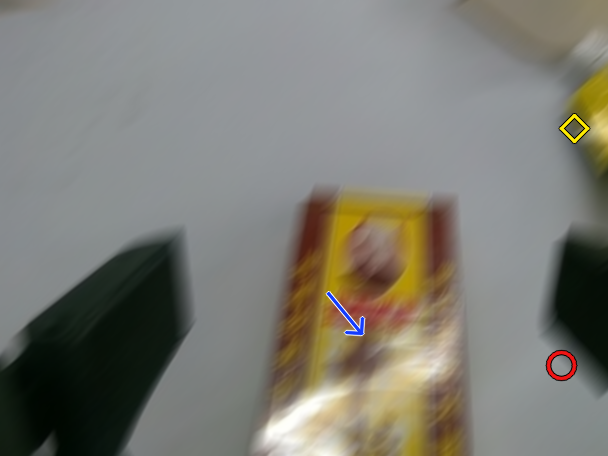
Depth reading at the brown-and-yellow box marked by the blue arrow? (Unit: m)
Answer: 0.133 meters.
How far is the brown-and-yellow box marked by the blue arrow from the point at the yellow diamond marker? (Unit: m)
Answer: 0.177 meters.
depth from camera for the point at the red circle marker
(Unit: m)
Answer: 0.145 meters.
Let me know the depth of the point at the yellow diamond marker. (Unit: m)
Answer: 0.217 meters.
